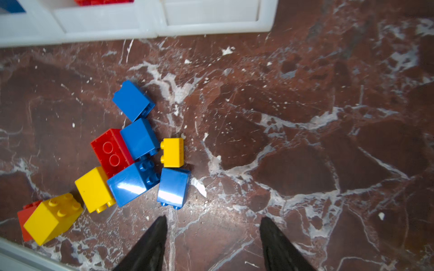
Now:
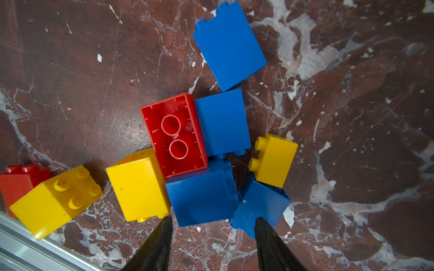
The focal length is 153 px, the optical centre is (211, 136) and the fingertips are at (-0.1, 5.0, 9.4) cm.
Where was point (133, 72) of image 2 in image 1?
[91, 127]
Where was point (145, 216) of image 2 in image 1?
[99, 205]
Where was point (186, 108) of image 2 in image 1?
[112, 136]
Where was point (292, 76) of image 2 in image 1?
[173, 103]
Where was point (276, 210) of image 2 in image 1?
[180, 183]
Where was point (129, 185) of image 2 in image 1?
[88, 188]
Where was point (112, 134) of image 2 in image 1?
[84, 166]
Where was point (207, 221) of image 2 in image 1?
[134, 197]
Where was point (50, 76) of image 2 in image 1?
[48, 142]
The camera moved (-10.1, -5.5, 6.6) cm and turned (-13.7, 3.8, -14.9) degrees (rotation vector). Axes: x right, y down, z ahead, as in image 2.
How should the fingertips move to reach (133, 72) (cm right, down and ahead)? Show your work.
In image 1: (91, 127)
Lens distortion: small
Corrected for the turn = (91, 127) rotated by (13.7, -3.8, 14.9) degrees = (76, 51)
Shift in x = 76 - 133 = -57 px
Pixels from centre = 76 - 211 = -135 px
Depth = (focal length * move right - pixels from centre * move ahead) / shift = (153 * (-10.1) - (-135) * 6.6) / (-57) = (-1545.3 - (-891)) / (-57) = -654.3 / (-57) = 11.5 cm
Right of the camera ≈ -5.9 cm
Down from the camera ≈ -4.5 cm
Offset = (right, down, depth) - fingertips = (-5.9, -4.5, 11.5) - (-0.1, 5.0, 9.4) = (-5.8, -9.5, 2.1) cm
Between the fingers? no
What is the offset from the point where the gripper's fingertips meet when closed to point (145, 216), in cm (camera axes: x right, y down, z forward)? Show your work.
In image 1: (99, 205)
Lens distortion: small
Corrected for the turn = (99, 205) rotated by (13.7, -3.8, 14.9) degrees = (80, 136)
Shift in y = 136 - 216 = -80 px
Pixels from centre = 136 - 136 = 0 px
Depth = (focal length * move down - pixels from centre * move ahead) / shift = (153 * (-5.5) - 0 * 6.6) / (-80) = (-841.5 - 0) / (-80) = -841.5 / (-80) = 10.5 cm
Right of the camera ≈ -4.5 cm
Down from the camera ≈ 5.1 cm
Offset = (right, down, depth) - fingertips = (-4.5, 5.1, 10.5) - (-0.1, 5.0, 9.4) = (-4.4, 0.1, 1.1) cm
Between the fingers? maybe
